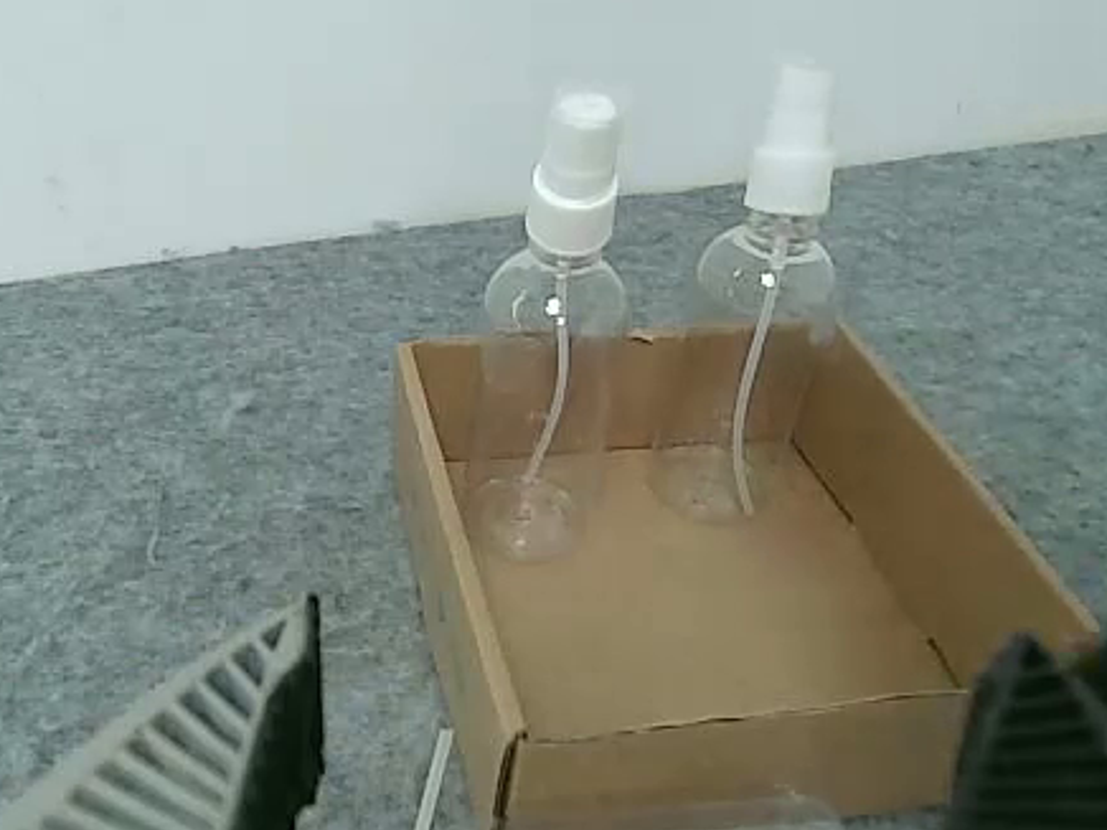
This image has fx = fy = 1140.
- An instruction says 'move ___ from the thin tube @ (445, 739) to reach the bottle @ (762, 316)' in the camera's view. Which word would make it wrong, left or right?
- left
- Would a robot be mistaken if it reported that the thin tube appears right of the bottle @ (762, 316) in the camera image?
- yes
